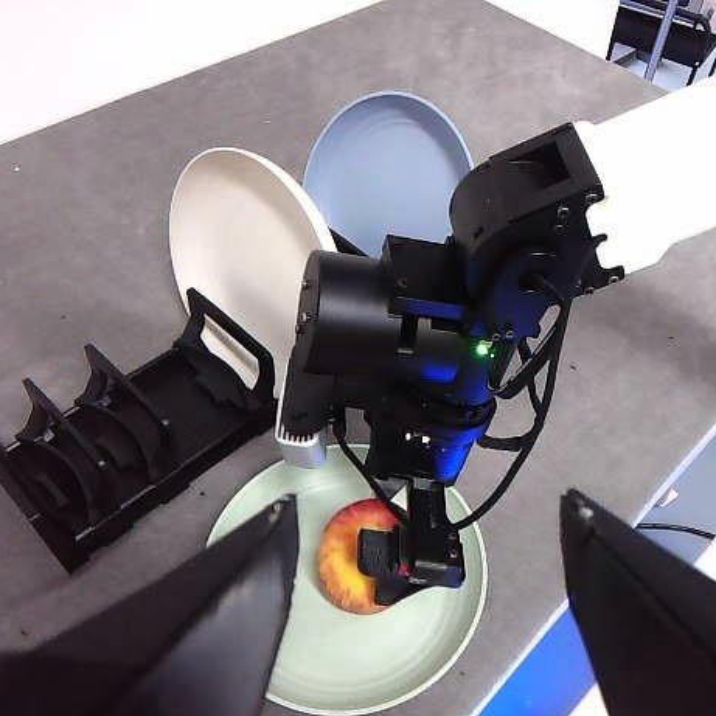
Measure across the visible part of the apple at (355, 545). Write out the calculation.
Actual span: about 7.4 cm
Endpoints: (348, 611), (360, 500)
Span in the image = sqrt((360 - 348)^2 + (611 - 500)^2) = 112 px
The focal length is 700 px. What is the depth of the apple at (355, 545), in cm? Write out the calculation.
Distance from the camera = focal length * actual span / span in the image = 700 * 7.4 / 112 = 46.2 cm
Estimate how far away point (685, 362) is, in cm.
67.9
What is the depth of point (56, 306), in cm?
66.2
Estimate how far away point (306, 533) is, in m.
0.54
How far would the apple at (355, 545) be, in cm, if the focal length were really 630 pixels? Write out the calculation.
Distance from the camera = focal length * actual span / span in the image = 630 * 7.4 / 112 = 41.6 cm
